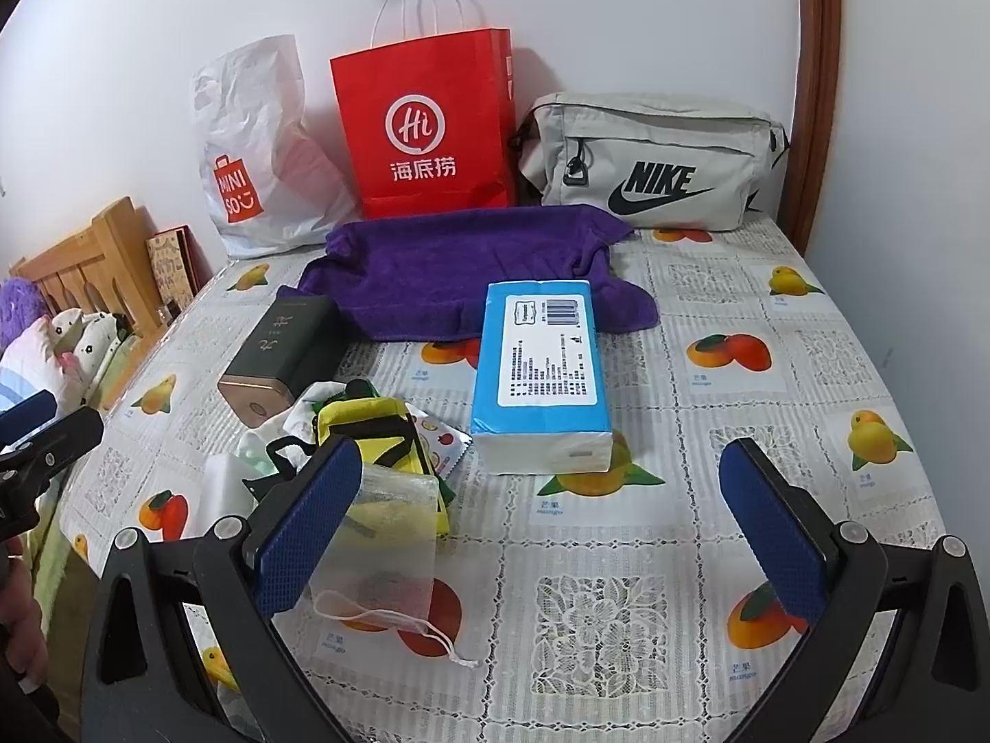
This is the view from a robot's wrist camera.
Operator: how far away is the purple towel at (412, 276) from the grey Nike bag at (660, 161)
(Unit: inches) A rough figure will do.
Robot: 14 in
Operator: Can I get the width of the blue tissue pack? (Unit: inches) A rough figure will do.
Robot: 3 in
